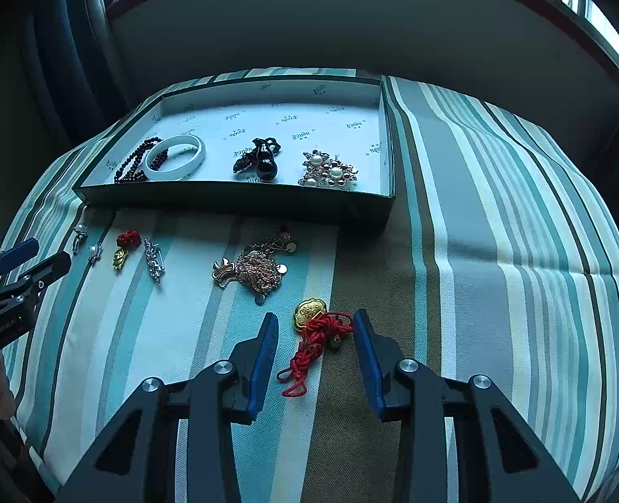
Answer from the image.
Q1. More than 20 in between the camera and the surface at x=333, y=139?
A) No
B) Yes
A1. A)

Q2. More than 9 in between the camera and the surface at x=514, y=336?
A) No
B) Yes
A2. A)

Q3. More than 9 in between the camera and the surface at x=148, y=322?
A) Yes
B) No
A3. B)

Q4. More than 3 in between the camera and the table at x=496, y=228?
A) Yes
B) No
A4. A)

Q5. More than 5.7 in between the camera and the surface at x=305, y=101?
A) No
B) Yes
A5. B)

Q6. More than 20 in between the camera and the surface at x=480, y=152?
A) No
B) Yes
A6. A)

